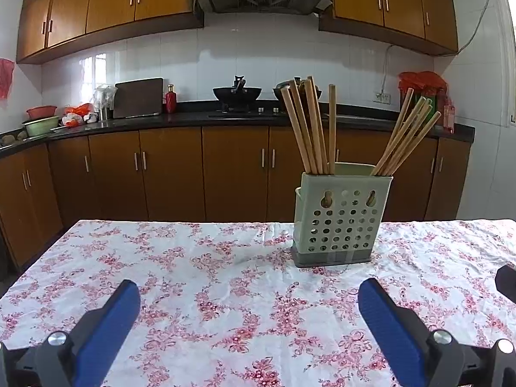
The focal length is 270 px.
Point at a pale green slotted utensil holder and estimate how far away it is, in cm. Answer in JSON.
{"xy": [339, 210], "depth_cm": 33.9}
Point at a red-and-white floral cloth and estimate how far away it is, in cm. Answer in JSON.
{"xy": [250, 366], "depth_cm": 21.8}
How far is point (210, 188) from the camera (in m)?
1.511
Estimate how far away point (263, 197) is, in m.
1.539
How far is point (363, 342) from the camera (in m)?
0.237
